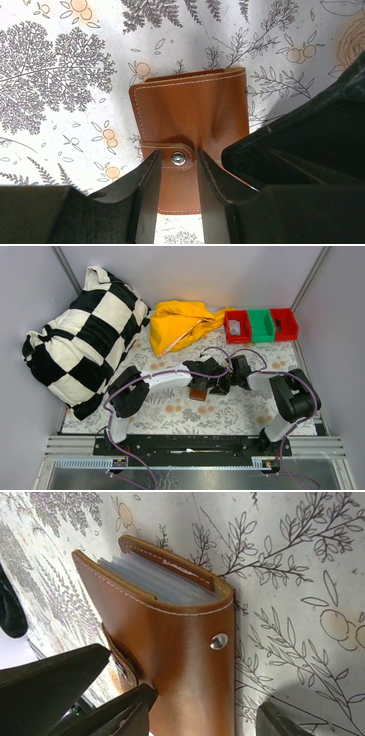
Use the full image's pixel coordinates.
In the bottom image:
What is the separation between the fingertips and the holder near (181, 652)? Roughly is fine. About 3 cm.
